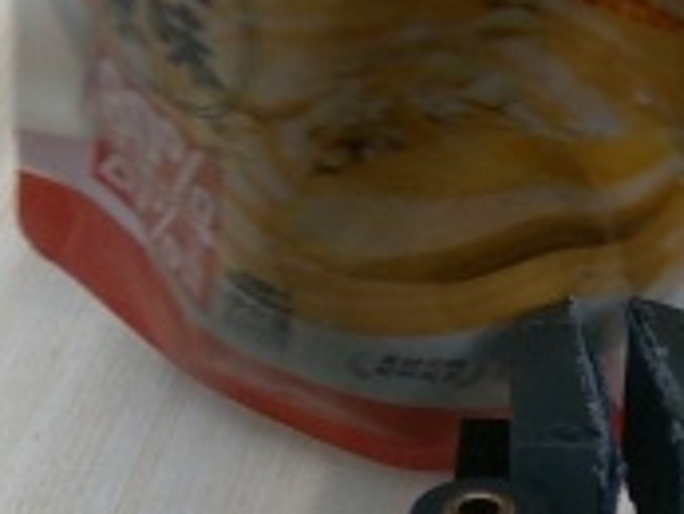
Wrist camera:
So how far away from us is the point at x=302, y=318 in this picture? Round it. About 12 centimeters.
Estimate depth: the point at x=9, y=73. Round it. About 17 centimeters.
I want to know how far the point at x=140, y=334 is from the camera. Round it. About 15 centimeters.
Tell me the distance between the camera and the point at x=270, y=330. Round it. About 12 centimeters.
